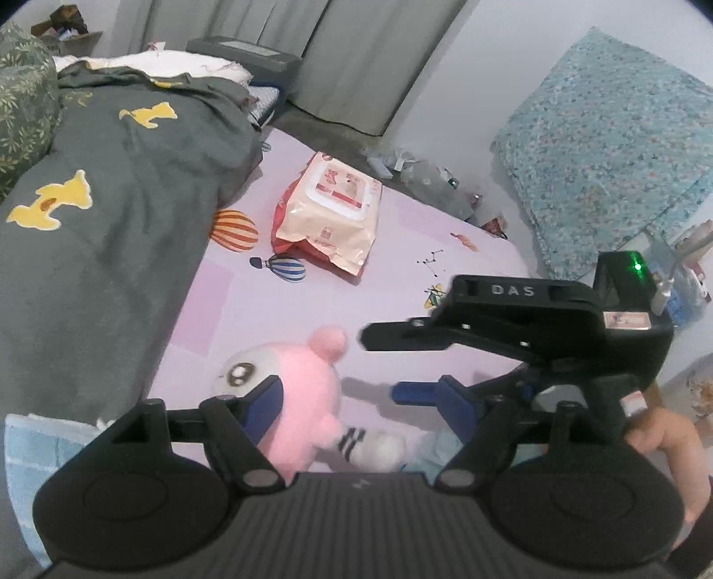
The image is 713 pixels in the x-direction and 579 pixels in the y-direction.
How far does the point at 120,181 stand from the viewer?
0.20 metres

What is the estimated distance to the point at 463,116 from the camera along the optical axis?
5.538 ft

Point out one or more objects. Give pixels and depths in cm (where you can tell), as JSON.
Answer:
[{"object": "lilac bed sheet", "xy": [401, 232], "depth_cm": 49.0}, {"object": "dark green blanket", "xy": [112, 201], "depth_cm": 19.2}, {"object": "pink plush toy", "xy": [303, 401]}]

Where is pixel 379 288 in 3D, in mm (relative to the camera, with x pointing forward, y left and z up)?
(388, -24, 21)

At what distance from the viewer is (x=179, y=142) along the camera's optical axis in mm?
274

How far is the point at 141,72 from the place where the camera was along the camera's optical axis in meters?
0.34

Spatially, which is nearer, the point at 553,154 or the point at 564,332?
the point at 564,332

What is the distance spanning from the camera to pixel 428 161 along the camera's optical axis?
190.2 centimetres

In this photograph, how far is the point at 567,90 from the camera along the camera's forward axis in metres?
1.21

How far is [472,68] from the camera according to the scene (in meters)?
1.46

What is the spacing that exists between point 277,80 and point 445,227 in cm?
127.3

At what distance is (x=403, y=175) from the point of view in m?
1.77

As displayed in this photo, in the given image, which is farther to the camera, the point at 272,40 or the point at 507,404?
the point at 272,40

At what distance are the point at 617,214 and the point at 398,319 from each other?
116.2cm

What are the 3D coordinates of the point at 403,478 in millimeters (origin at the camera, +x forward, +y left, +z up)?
(62, -9, -36)

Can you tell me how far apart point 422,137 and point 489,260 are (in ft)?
5.23

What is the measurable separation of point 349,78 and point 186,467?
221.7 cm

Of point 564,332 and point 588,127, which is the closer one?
point 564,332
